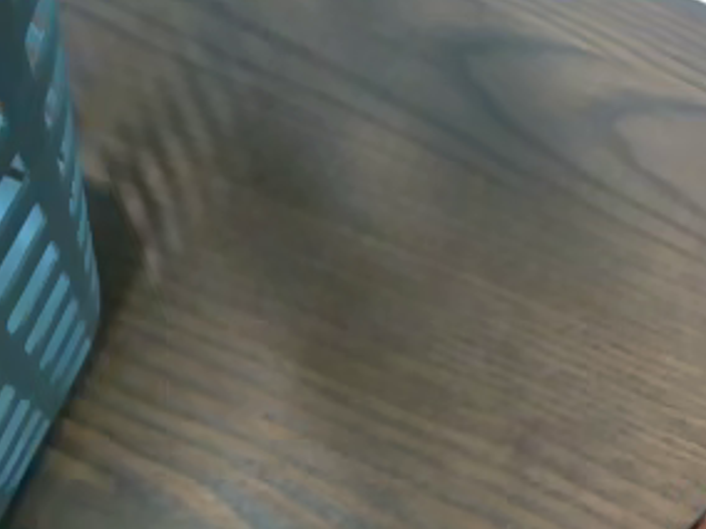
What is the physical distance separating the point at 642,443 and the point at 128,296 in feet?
0.777

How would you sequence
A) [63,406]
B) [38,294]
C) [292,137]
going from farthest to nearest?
[292,137]
[63,406]
[38,294]

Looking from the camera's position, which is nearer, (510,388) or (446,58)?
(510,388)

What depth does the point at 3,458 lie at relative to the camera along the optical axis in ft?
0.848

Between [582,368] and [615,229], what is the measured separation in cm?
7.5

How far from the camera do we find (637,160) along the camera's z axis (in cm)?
40.7

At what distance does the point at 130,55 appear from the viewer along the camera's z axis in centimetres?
39.6

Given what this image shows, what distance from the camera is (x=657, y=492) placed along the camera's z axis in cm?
34.7

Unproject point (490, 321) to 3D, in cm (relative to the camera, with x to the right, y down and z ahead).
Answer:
(6.4, 2.6, 36.8)

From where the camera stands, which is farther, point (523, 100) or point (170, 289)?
point (523, 100)

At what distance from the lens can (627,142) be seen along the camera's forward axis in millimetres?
410

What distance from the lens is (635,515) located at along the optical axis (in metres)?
0.343

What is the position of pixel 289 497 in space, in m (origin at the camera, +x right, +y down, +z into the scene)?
(-0.025, 0.096, 0.332)

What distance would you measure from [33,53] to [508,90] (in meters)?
0.295

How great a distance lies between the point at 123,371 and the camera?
344 mm

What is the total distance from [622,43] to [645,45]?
13 millimetres

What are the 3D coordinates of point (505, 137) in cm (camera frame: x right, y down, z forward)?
(7.8, -6.4, 40.3)

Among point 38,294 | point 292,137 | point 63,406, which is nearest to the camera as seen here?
point 38,294

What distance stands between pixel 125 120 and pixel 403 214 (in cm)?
13.5

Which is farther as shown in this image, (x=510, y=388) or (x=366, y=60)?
(x=366, y=60)

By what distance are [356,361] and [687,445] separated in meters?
0.157

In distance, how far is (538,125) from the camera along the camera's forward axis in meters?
0.407

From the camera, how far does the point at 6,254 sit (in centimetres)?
18.5
